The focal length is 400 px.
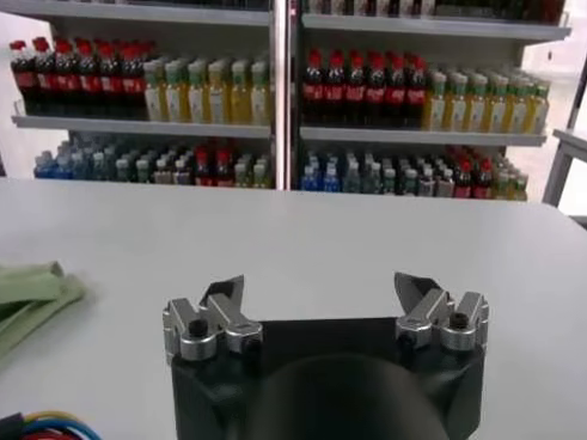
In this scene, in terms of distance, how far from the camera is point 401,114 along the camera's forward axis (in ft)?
4.536

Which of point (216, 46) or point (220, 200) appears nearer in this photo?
point (220, 200)

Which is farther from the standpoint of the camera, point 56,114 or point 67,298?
point 56,114

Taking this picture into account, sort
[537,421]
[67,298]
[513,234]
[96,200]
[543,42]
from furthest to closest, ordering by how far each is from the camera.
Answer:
1. [543,42]
2. [96,200]
3. [513,234]
4. [67,298]
5. [537,421]

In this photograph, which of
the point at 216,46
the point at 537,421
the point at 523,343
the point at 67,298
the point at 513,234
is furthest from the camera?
the point at 216,46

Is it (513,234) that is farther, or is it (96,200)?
(96,200)

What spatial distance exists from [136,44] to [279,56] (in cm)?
56.2

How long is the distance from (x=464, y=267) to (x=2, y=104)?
250.8cm

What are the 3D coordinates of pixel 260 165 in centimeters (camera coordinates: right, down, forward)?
(-11.9, -20.0, 148.2)

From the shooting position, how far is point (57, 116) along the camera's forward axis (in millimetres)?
1439

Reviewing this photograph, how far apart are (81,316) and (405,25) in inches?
49.42

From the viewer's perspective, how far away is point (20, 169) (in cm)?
232.1

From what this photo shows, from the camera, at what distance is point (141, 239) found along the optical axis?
1.616 ft

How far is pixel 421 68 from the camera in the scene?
1.316m

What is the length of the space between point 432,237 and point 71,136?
1.748 m

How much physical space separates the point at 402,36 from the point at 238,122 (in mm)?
737

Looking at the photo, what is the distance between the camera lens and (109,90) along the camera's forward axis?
1403mm

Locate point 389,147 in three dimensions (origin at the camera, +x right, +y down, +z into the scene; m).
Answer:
(0.404, -0.303, 1.640)

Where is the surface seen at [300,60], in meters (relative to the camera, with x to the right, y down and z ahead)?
(0.026, -0.515, 1.286)

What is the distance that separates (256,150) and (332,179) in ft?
1.225

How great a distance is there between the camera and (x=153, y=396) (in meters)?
0.285

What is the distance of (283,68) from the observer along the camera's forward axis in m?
1.219

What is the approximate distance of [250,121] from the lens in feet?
4.667
